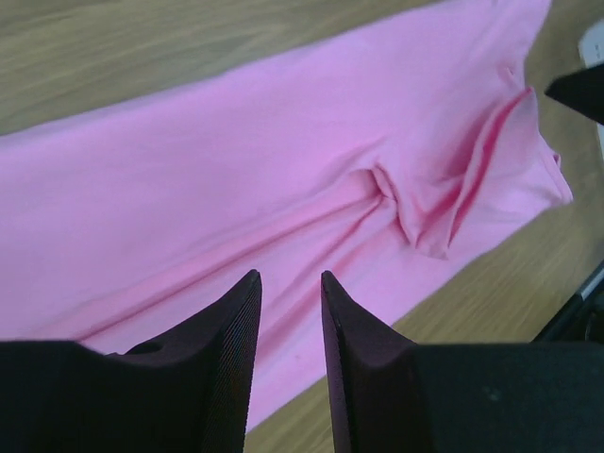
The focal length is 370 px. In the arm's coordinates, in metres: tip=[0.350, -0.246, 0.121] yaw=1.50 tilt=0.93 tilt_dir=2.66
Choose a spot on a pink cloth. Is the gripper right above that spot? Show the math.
Pink cloth: pixel (378, 153)
Where the gripper would land: (222, 254)
Gap right in the image: about 0.110 m
Gap up in the image: about 0.069 m
Image right, in the arm's axes = (cos(yaw), sin(yaw)) = (cos(1.50), sin(1.50)) = (0.071, 0.997)
Image up, in the arm's axes = (-sin(yaw), cos(yaw)) = (-0.997, 0.071)
Move = gap right * image right + gap up * image up = 0.110 * (0.071, 0.997) + 0.069 * (-0.997, 0.071) = (-0.061, 0.115) m
Goal = tip + move = (0.350, -0.246) + (-0.061, 0.115) = (0.289, -0.131) m
Distance to move = sqrt((-0.061)^2 + 0.115^2) = 0.130 m
Lined up (within 0.02 m)? 0.130 >= 0.02, so no
